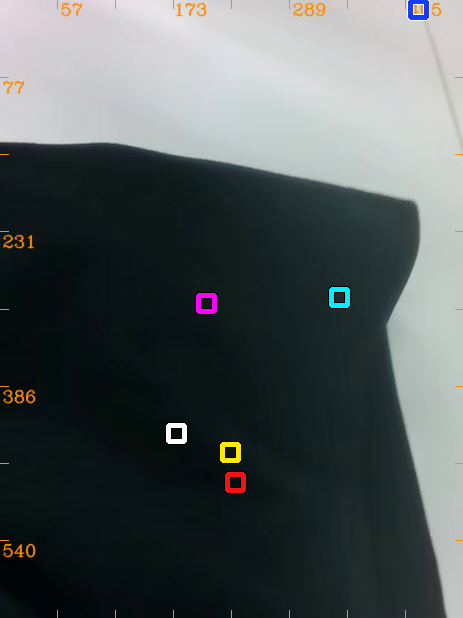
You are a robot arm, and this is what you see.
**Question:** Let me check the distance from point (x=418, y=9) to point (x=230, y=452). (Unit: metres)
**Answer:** ~0.467 m.

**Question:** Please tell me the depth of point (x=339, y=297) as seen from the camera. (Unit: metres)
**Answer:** ~0.280 m.

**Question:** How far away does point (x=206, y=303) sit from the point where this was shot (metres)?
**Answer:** ~0.267 m.

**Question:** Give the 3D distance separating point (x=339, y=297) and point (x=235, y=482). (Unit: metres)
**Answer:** ~0.088 m.

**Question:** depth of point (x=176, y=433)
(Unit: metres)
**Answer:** ~0.243 m.

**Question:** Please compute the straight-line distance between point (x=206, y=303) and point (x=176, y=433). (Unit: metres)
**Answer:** ~0.054 m.

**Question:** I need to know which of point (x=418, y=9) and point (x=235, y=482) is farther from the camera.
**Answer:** Point (x=418, y=9).

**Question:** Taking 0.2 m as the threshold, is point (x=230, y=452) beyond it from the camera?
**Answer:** Yep.

